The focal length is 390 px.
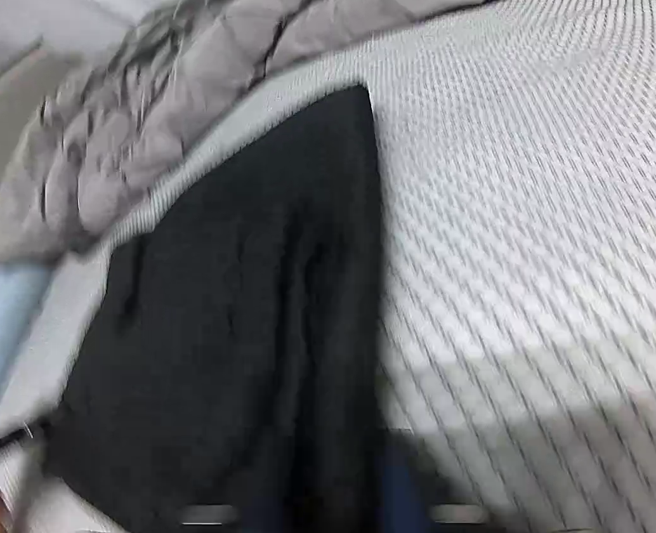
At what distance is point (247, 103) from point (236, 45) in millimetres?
111

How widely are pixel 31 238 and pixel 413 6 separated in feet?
3.091

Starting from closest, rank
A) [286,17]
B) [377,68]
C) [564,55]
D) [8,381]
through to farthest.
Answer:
[564,55] → [377,68] → [286,17] → [8,381]

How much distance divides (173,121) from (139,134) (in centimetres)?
8.0

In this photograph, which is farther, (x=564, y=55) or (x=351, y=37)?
(x=351, y=37)

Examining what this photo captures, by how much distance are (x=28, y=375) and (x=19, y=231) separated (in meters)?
0.397

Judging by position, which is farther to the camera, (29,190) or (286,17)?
(29,190)

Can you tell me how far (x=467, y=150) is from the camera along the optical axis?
25.7 cm

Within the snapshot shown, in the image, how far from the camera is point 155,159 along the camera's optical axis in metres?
0.613

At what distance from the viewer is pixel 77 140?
736 mm

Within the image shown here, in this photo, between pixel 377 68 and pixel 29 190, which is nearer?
pixel 377 68

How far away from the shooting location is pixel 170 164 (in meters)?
0.617

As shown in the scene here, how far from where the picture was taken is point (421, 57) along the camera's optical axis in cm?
36.2

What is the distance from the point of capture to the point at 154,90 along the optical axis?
0.678m

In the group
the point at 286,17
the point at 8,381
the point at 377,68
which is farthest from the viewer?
the point at 8,381

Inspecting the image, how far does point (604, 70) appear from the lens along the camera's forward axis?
0.222m

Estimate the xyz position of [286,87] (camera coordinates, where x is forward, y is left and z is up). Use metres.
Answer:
(0.507, 0.056, 0.252)

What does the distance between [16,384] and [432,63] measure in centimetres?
94.7

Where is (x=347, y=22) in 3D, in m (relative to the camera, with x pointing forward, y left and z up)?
(0.463, -0.026, 0.336)

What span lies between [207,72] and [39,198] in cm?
57.7

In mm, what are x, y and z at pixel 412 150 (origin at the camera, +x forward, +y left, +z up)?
(285, -63, 89)

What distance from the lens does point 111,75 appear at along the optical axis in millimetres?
744

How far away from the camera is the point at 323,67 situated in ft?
1.562
